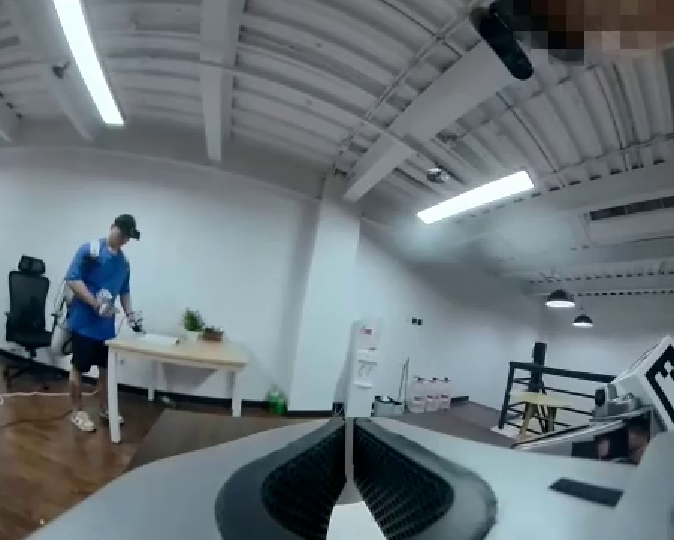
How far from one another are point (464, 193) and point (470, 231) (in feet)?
5.18

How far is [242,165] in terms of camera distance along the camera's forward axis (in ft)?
8.35

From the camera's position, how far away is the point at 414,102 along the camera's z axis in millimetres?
1669

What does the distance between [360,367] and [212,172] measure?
9.628 ft

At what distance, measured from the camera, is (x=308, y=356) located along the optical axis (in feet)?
7.78

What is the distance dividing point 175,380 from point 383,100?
337.0 centimetres

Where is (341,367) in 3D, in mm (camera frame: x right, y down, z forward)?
(48, 1164, 2528)

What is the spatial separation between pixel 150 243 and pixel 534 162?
162.66 inches

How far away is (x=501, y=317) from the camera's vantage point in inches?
166.90

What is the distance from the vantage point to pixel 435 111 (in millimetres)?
1430

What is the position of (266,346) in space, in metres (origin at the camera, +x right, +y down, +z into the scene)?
(-0.814, 0.855, 2.415)

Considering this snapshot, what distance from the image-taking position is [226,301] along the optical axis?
2.33m

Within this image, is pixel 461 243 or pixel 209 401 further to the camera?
pixel 461 243

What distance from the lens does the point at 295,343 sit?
8.359ft

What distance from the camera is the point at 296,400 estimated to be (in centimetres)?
222.1

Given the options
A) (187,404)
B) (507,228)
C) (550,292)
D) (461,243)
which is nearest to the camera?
(187,404)

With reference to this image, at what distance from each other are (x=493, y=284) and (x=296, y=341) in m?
4.31

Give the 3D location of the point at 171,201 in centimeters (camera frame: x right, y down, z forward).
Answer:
(-186.2, -83.1, 224.5)

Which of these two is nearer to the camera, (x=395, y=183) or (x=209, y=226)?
(x=209, y=226)

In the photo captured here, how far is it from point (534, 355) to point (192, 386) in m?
4.74

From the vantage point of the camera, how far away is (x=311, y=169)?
2913 mm

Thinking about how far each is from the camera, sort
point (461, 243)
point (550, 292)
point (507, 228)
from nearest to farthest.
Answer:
point (507, 228)
point (461, 243)
point (550, 292)

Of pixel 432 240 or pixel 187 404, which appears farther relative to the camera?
pixel 432 240
